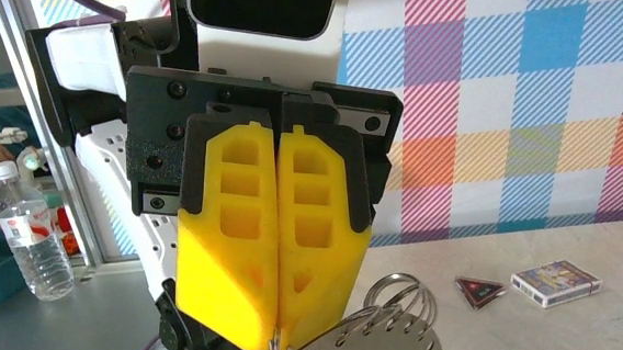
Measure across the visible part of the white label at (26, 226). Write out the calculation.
Real size ≈ 4.6 cm
Edge pixels: (23, 215), (32, 244)
Apparent size = √((32 - 23)² + (244 - 215)²) = 30 px
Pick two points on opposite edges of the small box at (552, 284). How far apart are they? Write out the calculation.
Real size ≈ 9.3 cm
Edge pixels: (523, 293), (589, 273)
Apparent size = √((589 - 523)² + (293 - 273)²) = 69 px
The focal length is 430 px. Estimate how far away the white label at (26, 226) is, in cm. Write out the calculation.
Distance from the camera = focal length · real size / apparent size = 430 · 4.6 / 30 = 65.9 cm
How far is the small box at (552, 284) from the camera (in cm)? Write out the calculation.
Distance from the camera = focal length · real size / apparent size = 430 · 9.3 / 69 = 58.0 cm
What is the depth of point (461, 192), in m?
0.749
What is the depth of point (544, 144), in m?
0.710
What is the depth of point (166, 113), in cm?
14.7
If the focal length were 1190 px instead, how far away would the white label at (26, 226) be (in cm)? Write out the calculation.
Distance from the camera = focal length · real size / apparent size = 1190 · 4.6 / 30 = 182.5 cm
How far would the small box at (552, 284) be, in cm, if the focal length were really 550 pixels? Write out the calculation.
Distance from the camera = focal length · real size / apparent size = 550 · 9.3 / 69 = 74.1 cm
